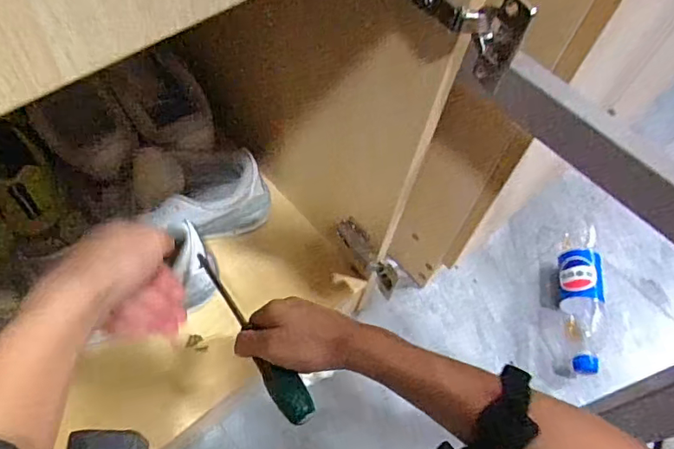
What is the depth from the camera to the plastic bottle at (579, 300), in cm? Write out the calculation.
Edges: (577, 232), (587, 375)
Real size across the line of sight ≈ 20.1 cm
Size in the image = √((587 - 577)² + (375 - 232)²) = 143 px
Focal length ≈ 540 px
Depth = focal length · real size / size in the image = 540 · 20.1 / 143 = 75.9 cm
